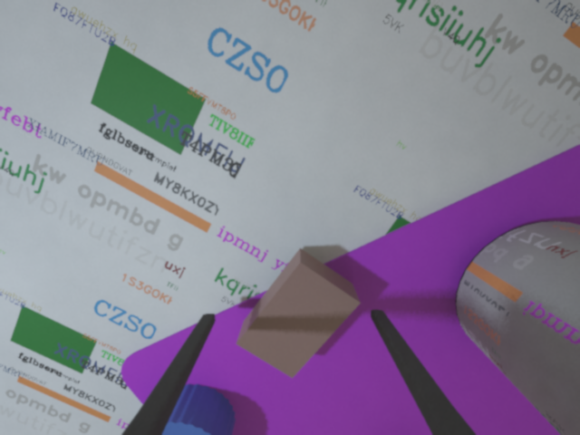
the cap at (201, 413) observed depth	0.133 m
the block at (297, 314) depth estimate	0.113 m
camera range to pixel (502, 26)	0.099 m
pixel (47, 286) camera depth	0.136 m
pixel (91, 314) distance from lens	0.140 m
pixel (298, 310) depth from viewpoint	0.113 m
